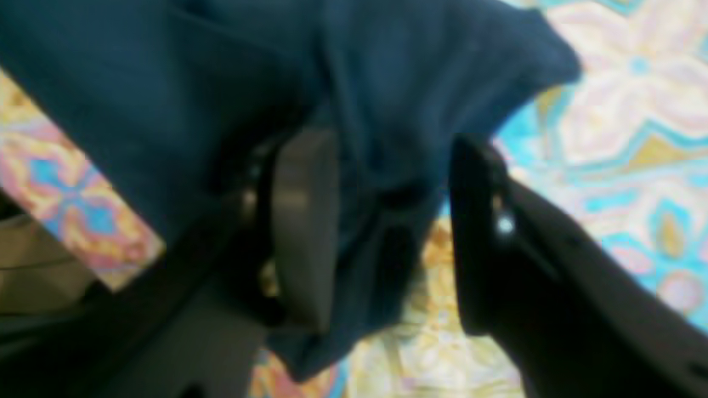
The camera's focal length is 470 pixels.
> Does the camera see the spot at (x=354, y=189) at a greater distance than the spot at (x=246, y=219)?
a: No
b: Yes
b
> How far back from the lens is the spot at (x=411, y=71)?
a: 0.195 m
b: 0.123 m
a
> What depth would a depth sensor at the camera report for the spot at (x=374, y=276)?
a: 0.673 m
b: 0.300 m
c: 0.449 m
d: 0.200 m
d
